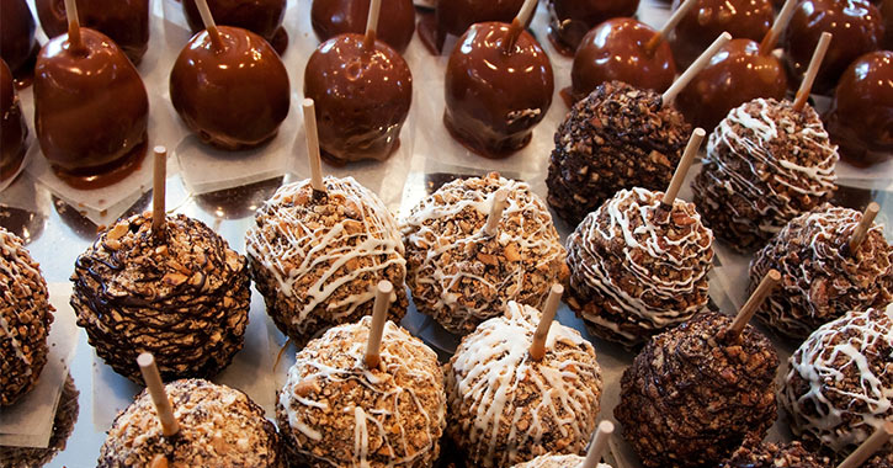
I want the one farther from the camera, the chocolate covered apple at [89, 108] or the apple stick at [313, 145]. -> It would be the chocolate covered apple.
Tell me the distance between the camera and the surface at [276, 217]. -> 0.651 metres.
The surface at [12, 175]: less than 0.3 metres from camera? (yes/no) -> No.
